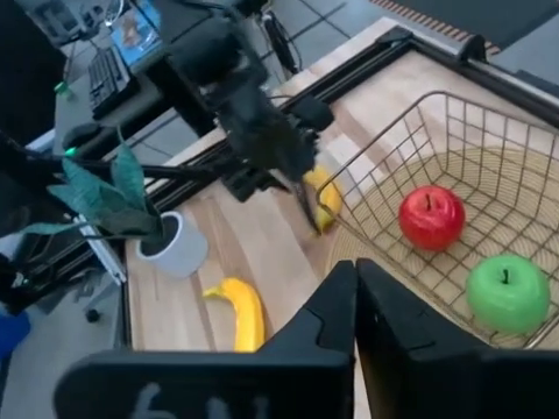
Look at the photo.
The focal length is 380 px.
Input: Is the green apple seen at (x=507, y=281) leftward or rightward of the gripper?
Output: Right.
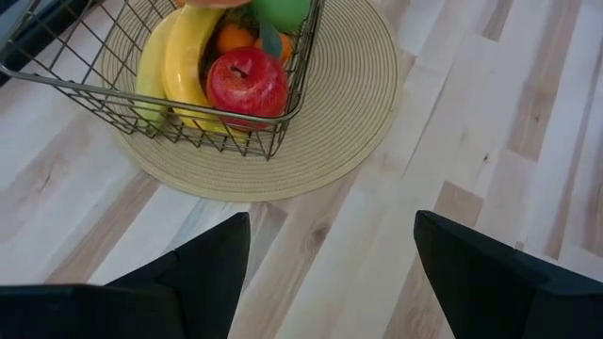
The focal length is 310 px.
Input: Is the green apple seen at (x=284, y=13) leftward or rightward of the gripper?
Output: Left.
